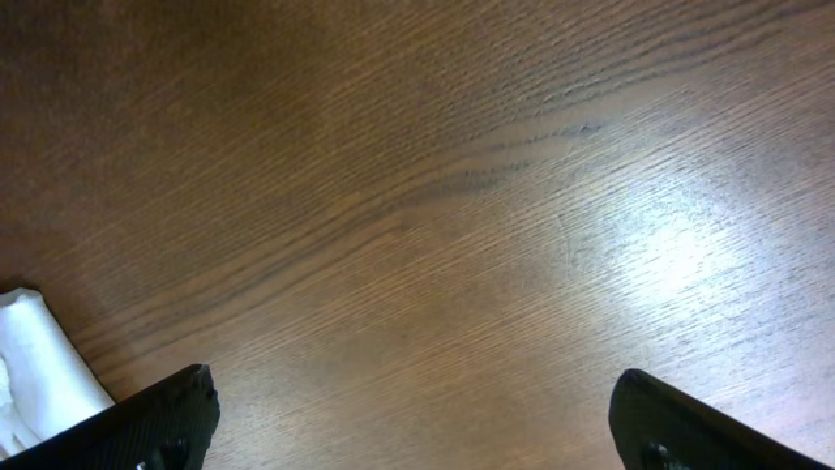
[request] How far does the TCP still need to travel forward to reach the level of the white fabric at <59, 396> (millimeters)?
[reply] 107 millimeters.
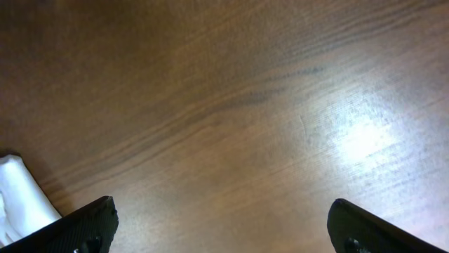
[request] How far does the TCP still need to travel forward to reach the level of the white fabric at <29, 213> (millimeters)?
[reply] 107 millimeters.
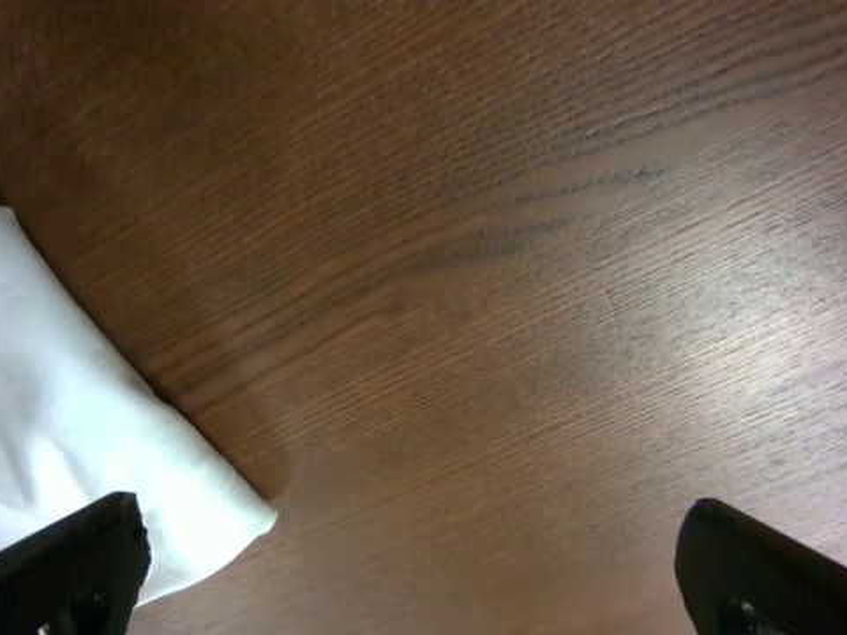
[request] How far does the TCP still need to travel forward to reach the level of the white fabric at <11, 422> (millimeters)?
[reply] 110 millimeters.
